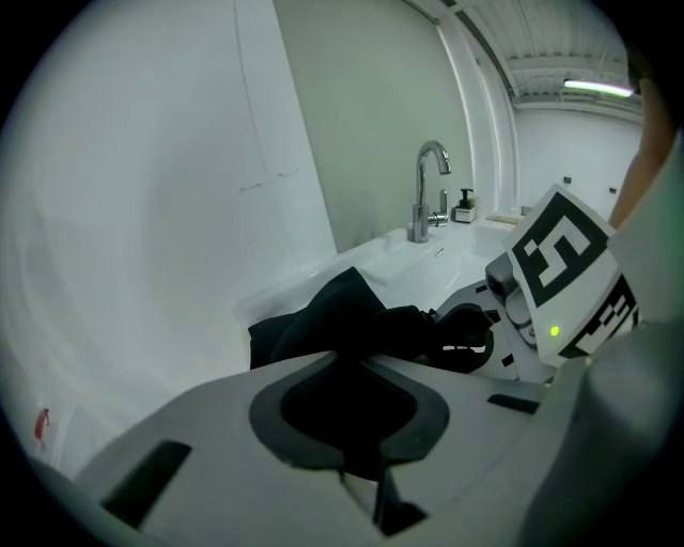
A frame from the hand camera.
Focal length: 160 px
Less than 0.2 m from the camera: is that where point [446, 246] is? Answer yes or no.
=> no
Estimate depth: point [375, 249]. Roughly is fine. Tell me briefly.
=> Estimated at 0.40 m.
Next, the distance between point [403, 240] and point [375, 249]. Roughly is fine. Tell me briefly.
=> My estimate is 0.11 m.
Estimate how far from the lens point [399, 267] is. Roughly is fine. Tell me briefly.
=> The camera is 0.35 m from point [399, 267].
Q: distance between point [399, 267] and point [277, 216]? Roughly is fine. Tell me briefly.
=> Looks like 0.27 m.
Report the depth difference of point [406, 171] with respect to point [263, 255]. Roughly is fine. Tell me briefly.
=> Point [406, 171] sits 0.30 m further back.
